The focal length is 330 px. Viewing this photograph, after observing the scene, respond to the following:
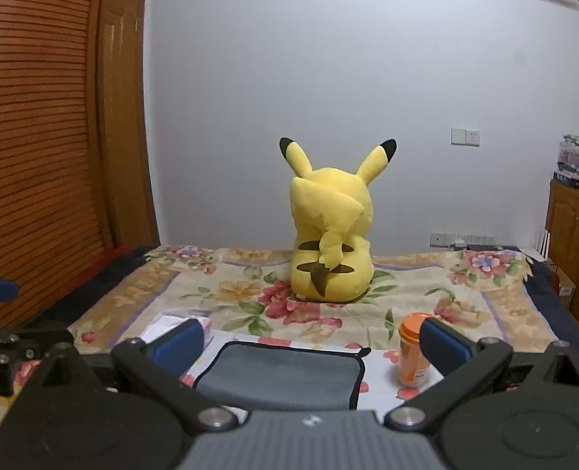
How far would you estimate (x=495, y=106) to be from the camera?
1404 millimetres

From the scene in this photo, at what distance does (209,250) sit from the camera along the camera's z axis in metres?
1.237

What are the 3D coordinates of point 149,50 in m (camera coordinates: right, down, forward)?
(-0.944, -1.211, 1.764)

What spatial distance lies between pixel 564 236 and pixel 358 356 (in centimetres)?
149.5

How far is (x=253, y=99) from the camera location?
1.724m

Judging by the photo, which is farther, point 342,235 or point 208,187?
point 208,187

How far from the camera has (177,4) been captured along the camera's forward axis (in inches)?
63.79

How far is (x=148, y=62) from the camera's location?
5.874ft

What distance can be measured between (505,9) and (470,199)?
45.89 inches

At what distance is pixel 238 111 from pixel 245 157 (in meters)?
0.278

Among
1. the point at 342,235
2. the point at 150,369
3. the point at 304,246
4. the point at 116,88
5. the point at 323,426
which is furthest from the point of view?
the point at 116,88

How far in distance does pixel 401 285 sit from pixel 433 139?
3.344 ft

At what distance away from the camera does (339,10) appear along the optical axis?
145.4cm

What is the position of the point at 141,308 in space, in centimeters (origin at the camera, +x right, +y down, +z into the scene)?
(-41.6, 19.9, 83.2)

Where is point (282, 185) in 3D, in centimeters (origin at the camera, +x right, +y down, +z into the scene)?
(-4.3, -28.0, 184.9)

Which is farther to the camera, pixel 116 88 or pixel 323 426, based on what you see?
pixel 116 88

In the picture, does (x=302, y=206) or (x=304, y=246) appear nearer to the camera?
(x=302, y=206)

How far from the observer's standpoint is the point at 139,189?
6.276 ft

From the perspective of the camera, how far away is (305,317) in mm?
809

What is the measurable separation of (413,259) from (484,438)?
107.8cm

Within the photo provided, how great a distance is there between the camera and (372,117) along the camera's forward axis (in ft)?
5.294

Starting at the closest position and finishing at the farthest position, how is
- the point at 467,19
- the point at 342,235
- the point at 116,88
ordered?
the point at 342,235 < the point at 467,19 < the point at 116,88

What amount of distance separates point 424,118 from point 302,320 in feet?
4.267
